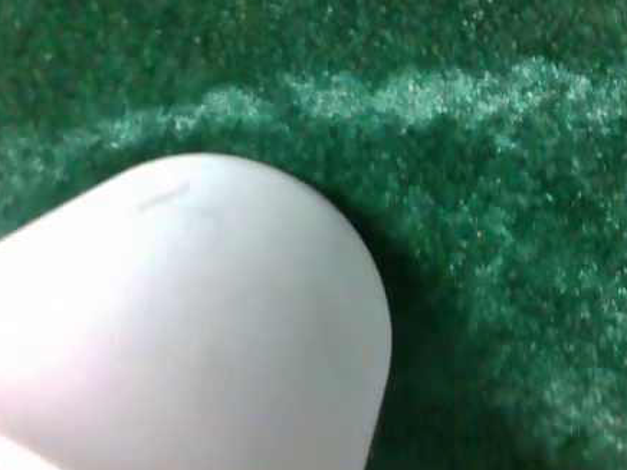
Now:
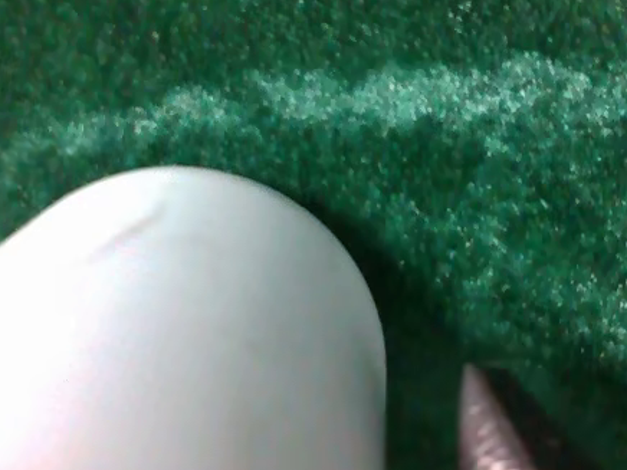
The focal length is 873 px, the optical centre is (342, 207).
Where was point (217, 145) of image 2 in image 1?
[250, 141]
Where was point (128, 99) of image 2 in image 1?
[170, 98]
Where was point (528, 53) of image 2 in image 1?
[535, 58]
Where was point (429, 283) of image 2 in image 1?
[443, 270]
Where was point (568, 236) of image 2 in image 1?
[571, 227]
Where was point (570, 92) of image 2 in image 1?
[572, 94]
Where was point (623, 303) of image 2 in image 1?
[621, 290]
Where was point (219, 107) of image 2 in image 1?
[253, 105]
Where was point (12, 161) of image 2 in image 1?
[61, 155]
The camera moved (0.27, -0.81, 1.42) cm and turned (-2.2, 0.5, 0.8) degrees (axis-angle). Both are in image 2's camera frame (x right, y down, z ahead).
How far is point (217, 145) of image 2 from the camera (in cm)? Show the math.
Match in image 1: (250, 141)
Lens distortion: small
With the camera's turn undone = (250, 141) rotated by (2.2, -0.5, -0.8) degrees = (241, 108)
Parallax in y = 108 − 145 = -37 px
Pixels from centre = 108 − 207 = -99 px
Depth = (focal length × move down − pixels from centre × move ahead) / parallax = (873 × (-0.81) − (-99) × 1.42) / (-37) = (-707.13 − (-140.58)) / (-37) = -566.55 / (-37) = 15.3 cm
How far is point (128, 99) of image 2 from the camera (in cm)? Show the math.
Match in image 1: (170, 98)
Lens distortion: small
With the camera's turn undone = (170, 98) rotated by (2.2, -0.5, -0.8) degrees = (159, 66)
Parallax in y = 66 − 99 = -33 px
Pixels from centre = 66 − 207 = -141 px
Depth = (focal length × move down − pixels from centre × move ahead) / parallax = (873 × (-0.81) − (-141) × 1.42) / (-33) = (-707.13 − (-200.22)) / (-33) = -506.91 / (-33) = 15.4 cm
